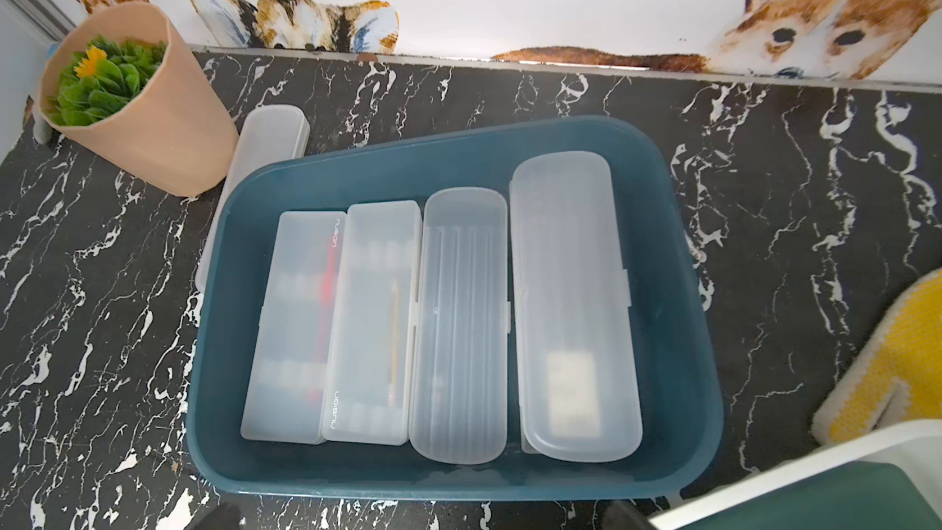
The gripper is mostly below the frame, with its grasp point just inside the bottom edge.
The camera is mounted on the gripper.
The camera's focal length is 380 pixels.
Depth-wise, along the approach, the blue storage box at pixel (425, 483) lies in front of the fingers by 0.107 m.
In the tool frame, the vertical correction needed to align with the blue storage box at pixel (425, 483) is 0.114 m down.
